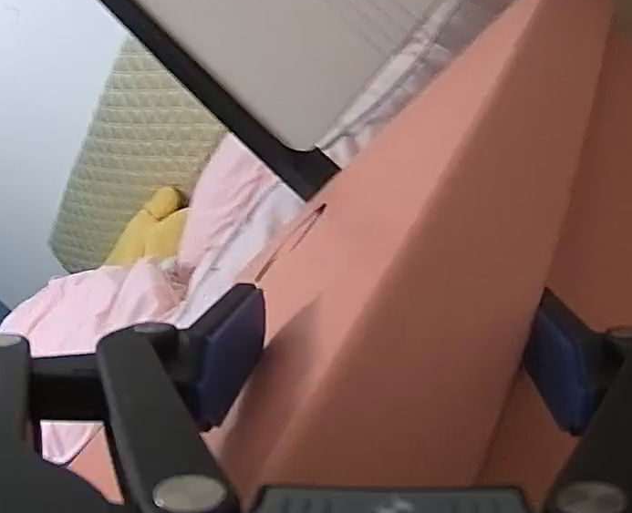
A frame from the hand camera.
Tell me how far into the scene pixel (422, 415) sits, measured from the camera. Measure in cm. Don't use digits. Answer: Eleven centimetres
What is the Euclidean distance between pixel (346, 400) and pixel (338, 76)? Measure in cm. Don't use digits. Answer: Thirty-nine centimetres
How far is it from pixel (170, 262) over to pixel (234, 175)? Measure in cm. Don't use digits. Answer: Thirty-three centimetres
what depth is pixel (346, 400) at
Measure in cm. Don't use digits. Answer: Ten centimetres
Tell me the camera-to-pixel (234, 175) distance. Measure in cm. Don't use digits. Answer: One hundred eleven centimetres
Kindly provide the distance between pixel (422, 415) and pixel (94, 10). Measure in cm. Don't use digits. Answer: One hundred seventy-nine centimetres
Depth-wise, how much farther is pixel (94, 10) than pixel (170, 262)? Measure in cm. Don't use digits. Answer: Thirty centimetres
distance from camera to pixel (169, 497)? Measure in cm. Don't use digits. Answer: Six centimetres
